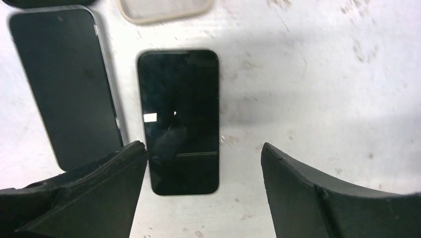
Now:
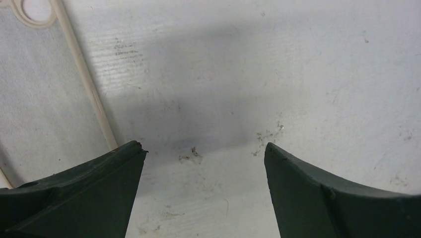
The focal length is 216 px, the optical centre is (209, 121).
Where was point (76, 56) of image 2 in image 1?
out of view
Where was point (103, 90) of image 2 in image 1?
out of view
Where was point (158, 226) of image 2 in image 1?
[235, 75]
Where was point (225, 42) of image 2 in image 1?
out of view
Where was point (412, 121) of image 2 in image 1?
out of view
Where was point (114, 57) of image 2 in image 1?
out of view
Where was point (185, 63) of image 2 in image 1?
out of view
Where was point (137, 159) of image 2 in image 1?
on the gripper
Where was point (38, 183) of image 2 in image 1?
on the gripper
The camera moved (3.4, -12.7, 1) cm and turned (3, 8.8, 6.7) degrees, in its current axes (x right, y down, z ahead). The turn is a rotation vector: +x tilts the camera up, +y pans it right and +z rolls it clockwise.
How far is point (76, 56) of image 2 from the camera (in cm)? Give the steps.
In image 1: out of view, so can't triangulate
Estimated depth ≈ 14.6 cm
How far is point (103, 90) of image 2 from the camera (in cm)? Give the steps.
In image 1: out of view, so can't triangulate
Estimated depth ≈ 15.5 cm
